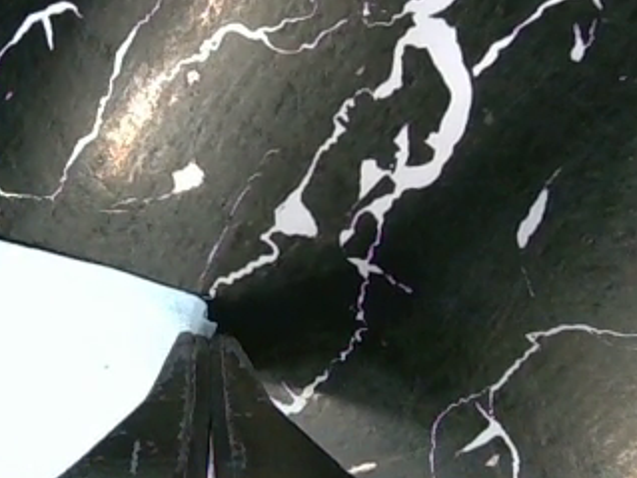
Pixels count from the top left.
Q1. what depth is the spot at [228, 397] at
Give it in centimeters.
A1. about 11.1cm

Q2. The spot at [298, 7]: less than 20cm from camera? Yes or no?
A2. yes

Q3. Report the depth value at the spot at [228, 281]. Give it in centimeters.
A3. about 14.8cm

